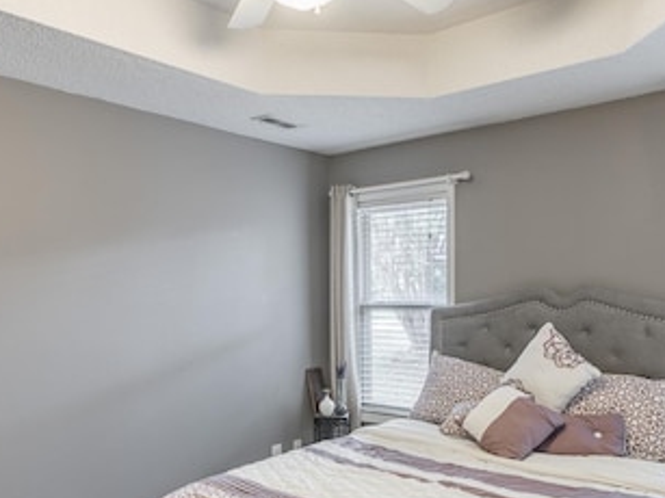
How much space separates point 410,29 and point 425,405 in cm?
195

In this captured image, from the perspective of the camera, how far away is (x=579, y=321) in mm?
3214

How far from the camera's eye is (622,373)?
3.01 meters

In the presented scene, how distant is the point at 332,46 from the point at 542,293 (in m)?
1.72

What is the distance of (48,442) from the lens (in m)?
2.92

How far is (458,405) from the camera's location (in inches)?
122

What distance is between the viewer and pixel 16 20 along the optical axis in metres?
2.43

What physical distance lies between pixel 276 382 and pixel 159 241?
4.09 ft

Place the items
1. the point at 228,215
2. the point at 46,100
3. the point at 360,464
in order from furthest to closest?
the point at 228,215 > the point at 46,100 > the point at 360,464

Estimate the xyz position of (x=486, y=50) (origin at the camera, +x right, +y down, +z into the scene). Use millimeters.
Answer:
(750, -938, 3137)

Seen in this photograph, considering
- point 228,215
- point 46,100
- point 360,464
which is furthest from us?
point 228,215

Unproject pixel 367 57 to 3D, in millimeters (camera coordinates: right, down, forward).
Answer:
(183, -957, 3325)

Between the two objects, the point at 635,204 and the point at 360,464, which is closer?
the point at 360,464

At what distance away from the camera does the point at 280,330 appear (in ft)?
13.6

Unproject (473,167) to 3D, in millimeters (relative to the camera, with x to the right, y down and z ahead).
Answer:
(869, -478, 3873)

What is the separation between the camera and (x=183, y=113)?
355 centimetres

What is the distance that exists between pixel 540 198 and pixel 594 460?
160 centimetres

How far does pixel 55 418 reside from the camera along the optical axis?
2.95 metres

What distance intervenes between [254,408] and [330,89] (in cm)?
200

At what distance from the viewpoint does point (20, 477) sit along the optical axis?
2.80 metres

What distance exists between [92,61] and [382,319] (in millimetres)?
2397

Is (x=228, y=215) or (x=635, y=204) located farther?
(x=228, y=215)
